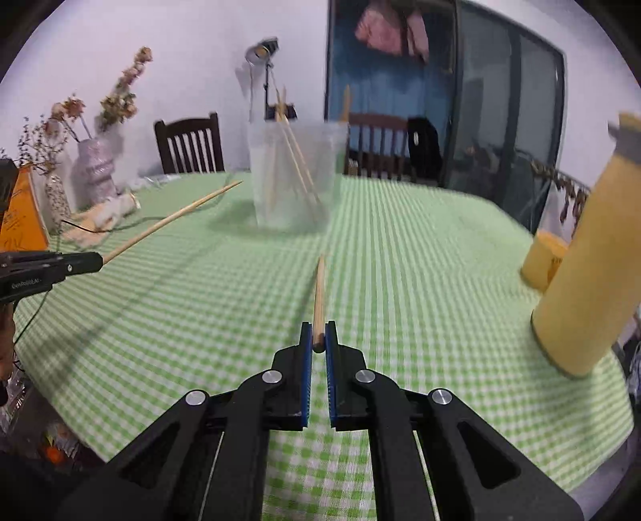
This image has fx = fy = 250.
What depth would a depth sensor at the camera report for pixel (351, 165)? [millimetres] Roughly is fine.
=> roughly 2312 millimetres
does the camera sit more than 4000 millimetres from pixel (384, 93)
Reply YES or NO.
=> NO
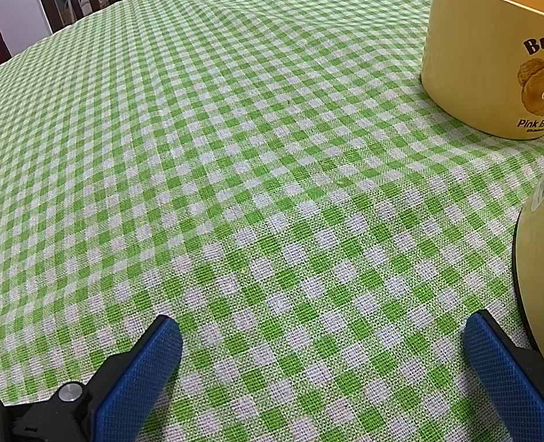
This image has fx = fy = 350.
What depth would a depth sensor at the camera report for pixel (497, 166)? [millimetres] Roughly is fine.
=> roughly 141 millimetres
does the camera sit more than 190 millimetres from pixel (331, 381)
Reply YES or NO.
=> NO
